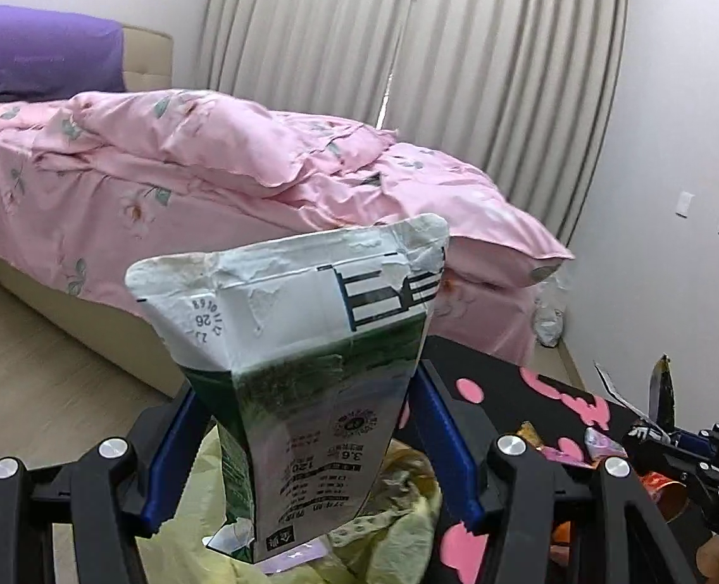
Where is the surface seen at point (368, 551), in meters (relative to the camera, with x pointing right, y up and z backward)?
(0.015, -0.219, -0.277)

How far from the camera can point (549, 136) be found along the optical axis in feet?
6.691

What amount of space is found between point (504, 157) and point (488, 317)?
1860mm

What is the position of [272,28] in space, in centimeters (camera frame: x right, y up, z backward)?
(-51.5, 171.9, -207.0)

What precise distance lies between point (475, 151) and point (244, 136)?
6.277ft

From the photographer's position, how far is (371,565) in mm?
262

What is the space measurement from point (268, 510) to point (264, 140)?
0.575 m

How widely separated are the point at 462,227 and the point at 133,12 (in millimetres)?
2291

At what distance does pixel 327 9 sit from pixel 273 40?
0.414m

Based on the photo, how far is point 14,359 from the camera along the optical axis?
771 millimetres

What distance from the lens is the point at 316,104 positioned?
2.260 m

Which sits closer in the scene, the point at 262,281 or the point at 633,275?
the point at 262,281

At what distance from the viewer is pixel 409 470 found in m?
0.331

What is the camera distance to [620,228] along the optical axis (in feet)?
5.168

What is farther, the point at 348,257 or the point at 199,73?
the point at 199,73

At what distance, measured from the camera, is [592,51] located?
1730mm

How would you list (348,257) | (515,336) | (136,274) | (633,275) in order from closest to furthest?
(136,274) < (348,257) < (515,336) < (633,275)

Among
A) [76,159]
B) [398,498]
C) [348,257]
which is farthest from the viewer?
[76,159]

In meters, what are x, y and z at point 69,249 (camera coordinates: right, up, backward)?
(-0.711, 0.101, -0.761)

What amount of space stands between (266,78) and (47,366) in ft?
7.121

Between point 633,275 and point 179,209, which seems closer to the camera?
point 179,209

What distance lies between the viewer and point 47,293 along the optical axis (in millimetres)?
853

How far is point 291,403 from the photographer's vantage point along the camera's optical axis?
91 mm
